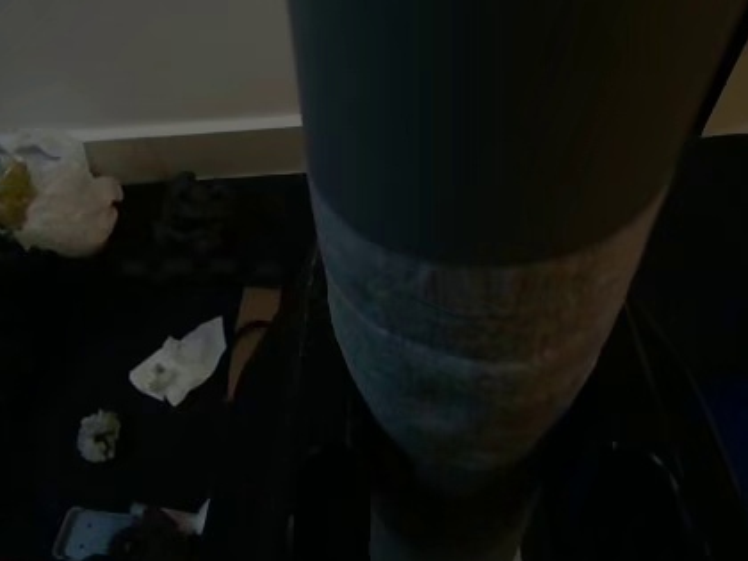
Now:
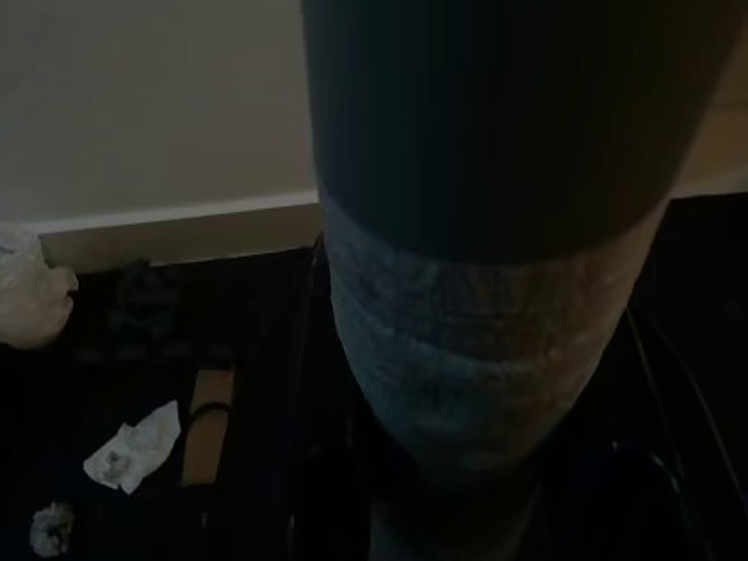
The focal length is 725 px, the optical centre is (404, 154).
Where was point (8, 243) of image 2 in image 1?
[52, 149]
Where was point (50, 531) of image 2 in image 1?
[97, 437]
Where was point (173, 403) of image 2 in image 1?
[219, 319]
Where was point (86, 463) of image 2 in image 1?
[132, 374]
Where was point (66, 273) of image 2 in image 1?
[111, 183]
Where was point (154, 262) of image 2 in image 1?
[199, 176]
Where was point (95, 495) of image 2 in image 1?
[140, 406]
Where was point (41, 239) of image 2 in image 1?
[86, 147]
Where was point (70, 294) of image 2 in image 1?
[115, 204]
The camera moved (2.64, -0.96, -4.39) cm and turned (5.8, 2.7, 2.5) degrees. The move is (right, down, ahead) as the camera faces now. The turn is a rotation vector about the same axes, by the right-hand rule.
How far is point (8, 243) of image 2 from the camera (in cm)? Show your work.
Match in image 1: (52, 149)
Lens distortion: small
Corrected for the turn = (52, 149) rotated by (-5.8, -2.7, -2.5) degrees = (8, 240)
Shift in y = 240 − 243 = -3 px, too small to triangulate
Depth ≈ 76.1 cm
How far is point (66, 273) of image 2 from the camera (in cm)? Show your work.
Match in image 1: (111, 183)
Lens distortion: small
Corrected for the turn = (111, 183) rotated by (-5.8, -2.7, -2.5) degrees = (70, 272)
Shift in x = 70 − 66 = 4 px, too small to triangulate
Depth ≈ 83.5 cm
